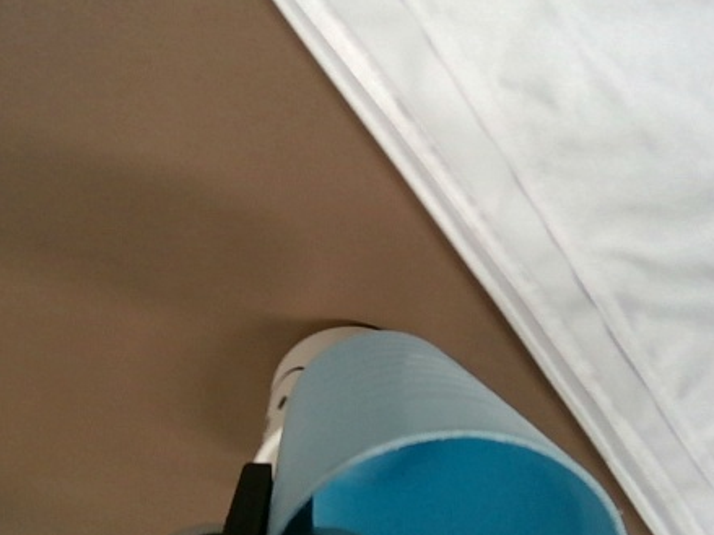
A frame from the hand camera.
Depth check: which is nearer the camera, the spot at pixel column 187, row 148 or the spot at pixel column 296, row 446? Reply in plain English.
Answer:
From the camera's viewpoint, the closer of the spot at pixel column 187, row 148 and the spot at pixel column 296, row 446 is the spot at pixel column 296, row 446.
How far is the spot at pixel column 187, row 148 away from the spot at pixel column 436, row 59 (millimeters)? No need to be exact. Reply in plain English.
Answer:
The spot at pixel column 436, row 59 lies at a distance from the spot at pixel column 187, row 148 of about 122 millimetres.
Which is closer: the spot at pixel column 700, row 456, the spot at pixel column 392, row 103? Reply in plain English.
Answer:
In the depth comparison of the spot at pixel column 700, row 456 and the spot at pixel column 392, row 103, the closer one is the spot at pixel column 392, row 103.
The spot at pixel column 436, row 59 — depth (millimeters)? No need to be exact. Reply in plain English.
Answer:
From where the picture was taken, the spot at pixel column 436, row 59 is about 291 millimetres away.
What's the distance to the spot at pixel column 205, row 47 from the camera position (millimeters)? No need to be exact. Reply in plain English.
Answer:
The distance from the camera to the spot at pixel column 205, row 47 is 281 millimetres.
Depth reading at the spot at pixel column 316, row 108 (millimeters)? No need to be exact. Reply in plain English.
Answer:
The distance from the camera to the spot at pixel column 316, row 108 comes out to 294 millimetres.
